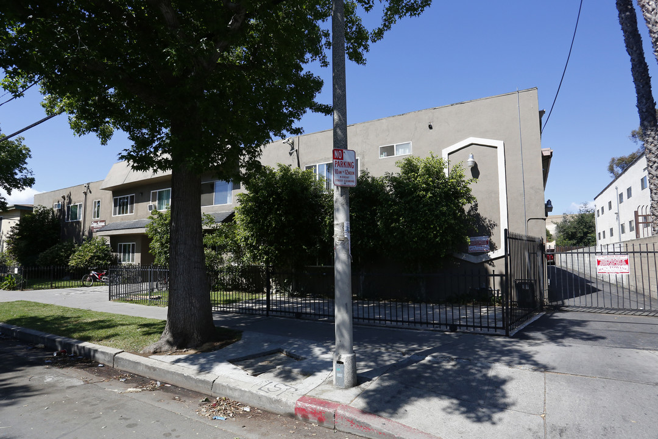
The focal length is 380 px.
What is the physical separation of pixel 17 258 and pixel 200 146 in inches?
1273

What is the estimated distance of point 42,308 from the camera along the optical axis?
1330cm

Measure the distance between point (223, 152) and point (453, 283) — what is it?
31.2ft

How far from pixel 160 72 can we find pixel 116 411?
6.17 m

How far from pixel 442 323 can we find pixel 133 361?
6.52 m

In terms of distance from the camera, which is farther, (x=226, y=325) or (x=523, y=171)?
(x=523, y=171)

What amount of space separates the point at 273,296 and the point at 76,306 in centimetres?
699

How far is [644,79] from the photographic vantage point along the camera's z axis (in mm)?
11734

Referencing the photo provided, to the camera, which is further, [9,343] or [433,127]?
[433,127]

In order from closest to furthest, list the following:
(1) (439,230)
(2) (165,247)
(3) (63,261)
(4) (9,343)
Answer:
(4) (9,343)
(1) (439,230)
(2) (165,247)
(3) (63,261)

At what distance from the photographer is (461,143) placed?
1434cm

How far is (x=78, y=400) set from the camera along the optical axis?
5.30 m

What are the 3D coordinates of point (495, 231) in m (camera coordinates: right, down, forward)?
(5.84, 0.42, 13.49)

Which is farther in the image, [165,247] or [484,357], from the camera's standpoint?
[165,247]

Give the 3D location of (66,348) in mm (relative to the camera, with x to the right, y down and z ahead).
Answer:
(-5624, 2763, 8219)

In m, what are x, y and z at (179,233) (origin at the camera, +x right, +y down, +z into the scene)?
(-2.91, 0.27, 7.47)

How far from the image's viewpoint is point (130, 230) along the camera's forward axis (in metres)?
23.9

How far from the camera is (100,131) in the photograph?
33.3ft

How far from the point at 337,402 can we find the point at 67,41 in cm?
739

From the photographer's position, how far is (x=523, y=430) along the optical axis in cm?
410

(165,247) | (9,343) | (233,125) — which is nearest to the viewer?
(233,125)

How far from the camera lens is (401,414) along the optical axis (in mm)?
4492

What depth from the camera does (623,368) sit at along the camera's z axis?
5.75 metres
